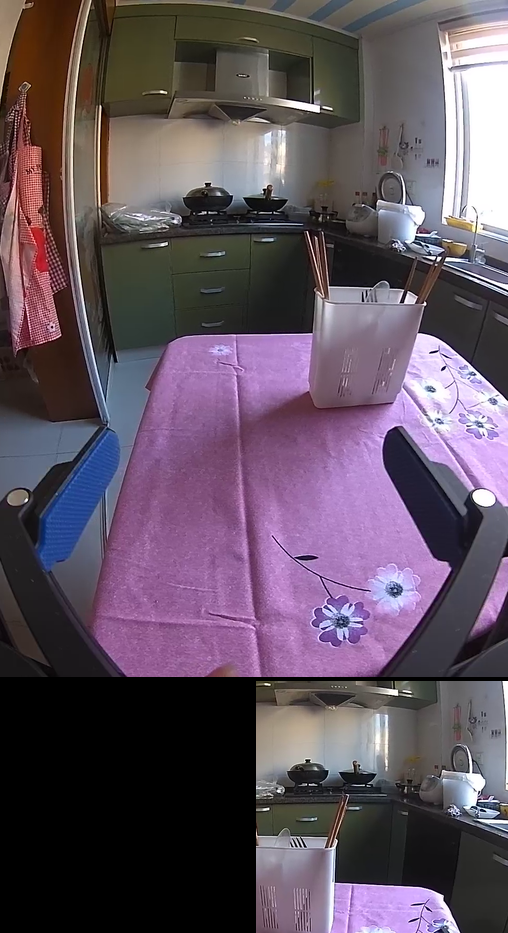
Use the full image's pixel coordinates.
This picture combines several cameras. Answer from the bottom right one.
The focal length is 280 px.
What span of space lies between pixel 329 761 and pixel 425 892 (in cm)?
196.7

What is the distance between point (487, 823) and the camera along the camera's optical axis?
116.0 cm

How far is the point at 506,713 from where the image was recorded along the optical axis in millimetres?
1617

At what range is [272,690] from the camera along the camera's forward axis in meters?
1.860

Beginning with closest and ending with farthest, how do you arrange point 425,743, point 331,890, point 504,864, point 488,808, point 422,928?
point 331,890 → point 422,928 → point 504,864 → point 488,808 → point 425,743

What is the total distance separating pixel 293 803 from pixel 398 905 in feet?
4.799

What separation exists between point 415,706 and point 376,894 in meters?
2.196

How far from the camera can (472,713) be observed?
194.1 centimetres

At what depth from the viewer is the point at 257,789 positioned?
1.819 metres

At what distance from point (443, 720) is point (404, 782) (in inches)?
27.04

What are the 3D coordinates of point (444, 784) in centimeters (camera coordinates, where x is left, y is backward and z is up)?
(-36.3, -157.4, 13.9)

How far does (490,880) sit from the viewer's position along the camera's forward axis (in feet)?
3.271

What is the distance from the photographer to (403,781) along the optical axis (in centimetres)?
256.8

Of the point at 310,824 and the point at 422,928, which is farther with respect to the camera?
the point at 310,824

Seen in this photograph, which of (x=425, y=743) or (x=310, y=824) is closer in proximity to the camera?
(x=310, y=824)

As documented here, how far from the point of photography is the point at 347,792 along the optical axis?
2065 mm

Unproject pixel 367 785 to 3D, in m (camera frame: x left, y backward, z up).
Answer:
(0.114, -2.281, 0.177)
